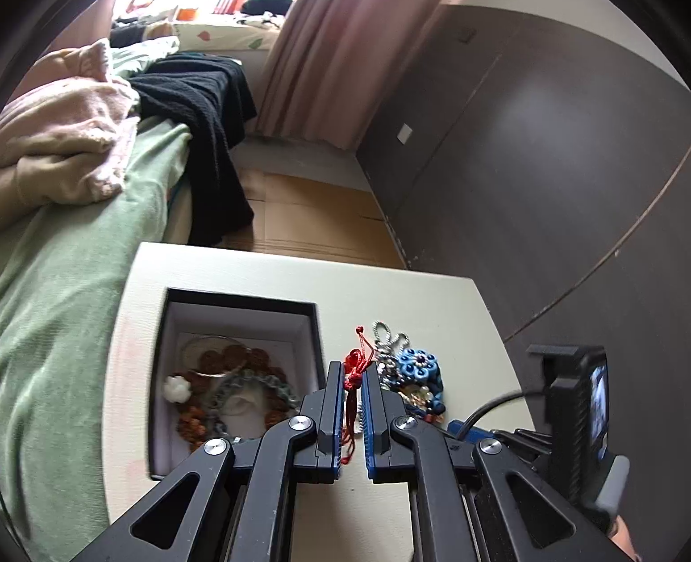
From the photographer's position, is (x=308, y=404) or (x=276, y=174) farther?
(x=276, y=174)

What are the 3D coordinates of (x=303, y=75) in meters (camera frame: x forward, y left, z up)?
(1.055, 0.206, 1.004)

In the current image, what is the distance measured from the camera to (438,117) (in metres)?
0.93

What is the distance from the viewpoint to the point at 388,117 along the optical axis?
4.167 feet

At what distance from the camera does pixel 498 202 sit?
27.16 inches

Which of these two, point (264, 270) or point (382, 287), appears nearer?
point (264, 270)

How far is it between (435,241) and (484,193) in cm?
25.7

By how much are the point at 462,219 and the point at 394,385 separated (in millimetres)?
748

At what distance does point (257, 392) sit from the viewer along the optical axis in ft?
0.56

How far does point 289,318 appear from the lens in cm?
18.5

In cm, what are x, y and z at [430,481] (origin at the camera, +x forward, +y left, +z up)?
(5.0, -2.0, -4.7)

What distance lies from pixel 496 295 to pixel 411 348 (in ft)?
1.81

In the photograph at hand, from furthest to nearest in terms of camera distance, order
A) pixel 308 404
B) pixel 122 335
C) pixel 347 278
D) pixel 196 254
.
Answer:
pixel 347 278 → pixel 196 254 → pixel 122 335 → pixel 308 404

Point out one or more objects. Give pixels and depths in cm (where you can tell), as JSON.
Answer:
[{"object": "red cord bracelet", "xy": [354, 381]}, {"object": "grey-green beaded bracelet", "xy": [255, 385]}, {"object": "brown beaded bracelet", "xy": [259, 358]}, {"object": "open black box", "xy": [241, 300], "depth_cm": 16.6}]

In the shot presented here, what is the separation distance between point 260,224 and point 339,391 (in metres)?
0.91

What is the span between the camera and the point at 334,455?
6.7 cm

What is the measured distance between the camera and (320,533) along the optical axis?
127 millimetres

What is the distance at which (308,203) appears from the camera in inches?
43.30
